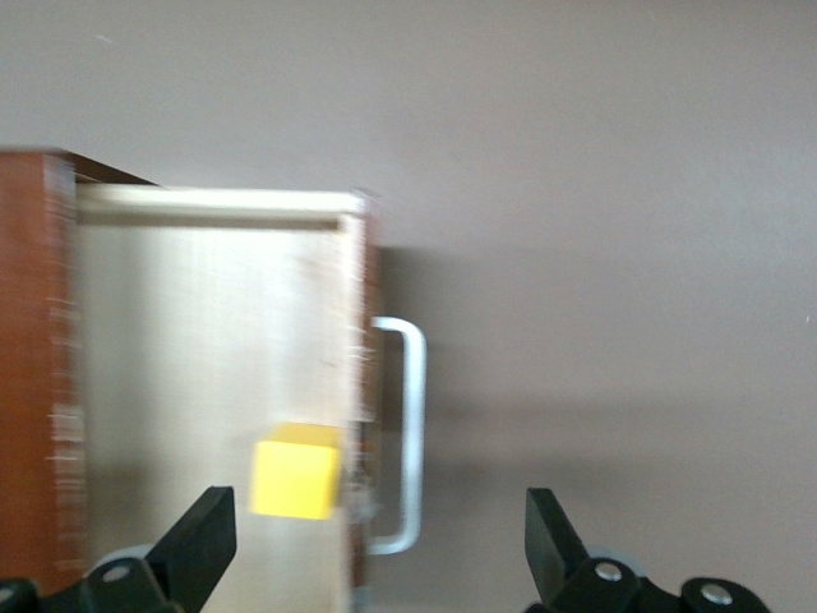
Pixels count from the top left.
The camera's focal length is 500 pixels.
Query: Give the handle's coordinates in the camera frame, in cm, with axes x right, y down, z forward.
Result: [0.0, 12.5, 47.8]
